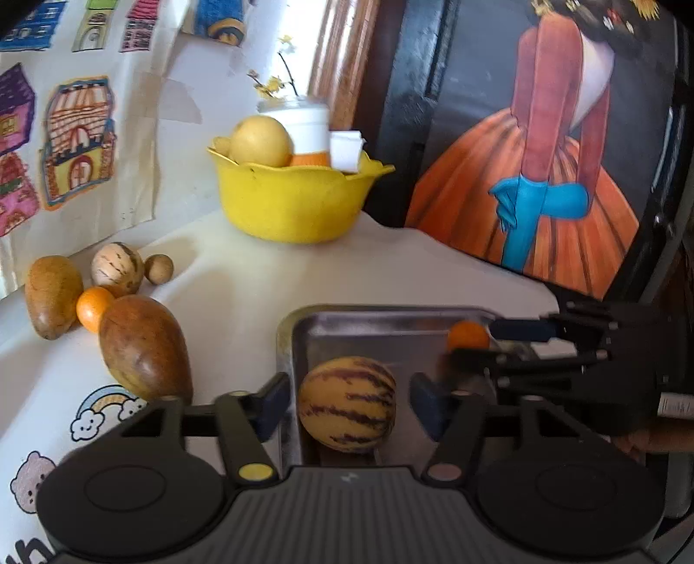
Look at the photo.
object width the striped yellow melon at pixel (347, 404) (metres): 0.049
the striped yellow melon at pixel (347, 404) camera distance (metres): 0.140
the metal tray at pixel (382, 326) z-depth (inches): 9.9
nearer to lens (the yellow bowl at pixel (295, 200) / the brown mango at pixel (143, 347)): brown mango
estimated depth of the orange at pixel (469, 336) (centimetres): 22.5
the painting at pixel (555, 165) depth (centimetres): 54.9
